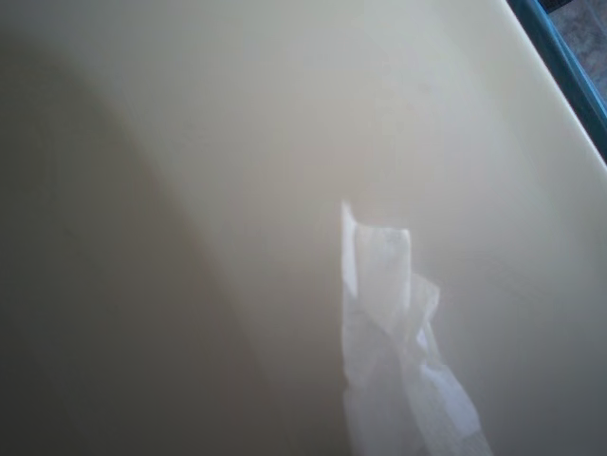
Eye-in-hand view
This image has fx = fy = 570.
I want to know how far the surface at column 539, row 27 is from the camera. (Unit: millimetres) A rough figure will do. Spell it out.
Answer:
six hundred nineteen millimetres
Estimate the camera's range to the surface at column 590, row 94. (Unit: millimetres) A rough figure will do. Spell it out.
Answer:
six hundred two millimetres
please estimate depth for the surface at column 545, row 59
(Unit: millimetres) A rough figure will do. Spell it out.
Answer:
six hundred thirty millimetres
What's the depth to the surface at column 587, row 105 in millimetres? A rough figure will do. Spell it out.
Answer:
six hundred nine millimetres
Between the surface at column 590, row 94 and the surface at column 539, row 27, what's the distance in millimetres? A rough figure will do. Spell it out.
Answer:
ninety-one millimetres
